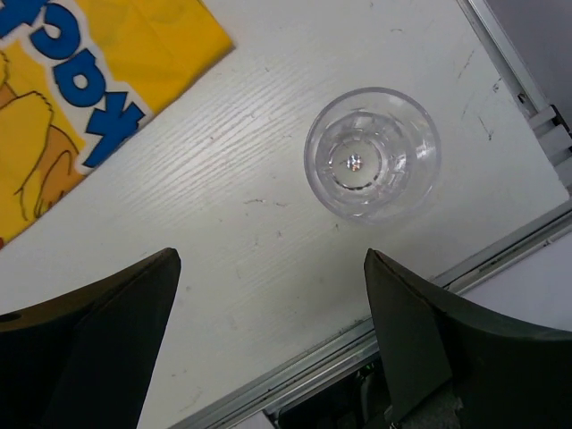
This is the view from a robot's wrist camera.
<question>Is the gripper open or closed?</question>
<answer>It is open</answer>
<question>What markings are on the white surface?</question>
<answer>Small dark scuffs and scratches</answer>
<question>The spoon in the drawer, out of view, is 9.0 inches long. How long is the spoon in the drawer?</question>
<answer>9.0 inches</answer>
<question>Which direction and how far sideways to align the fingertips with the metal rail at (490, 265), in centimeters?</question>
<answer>18.2 centimetres to the right</answer>
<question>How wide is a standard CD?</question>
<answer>A standard CD is 12 centimetres in diameter.</answer>
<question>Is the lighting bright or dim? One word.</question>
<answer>Dim</answer>
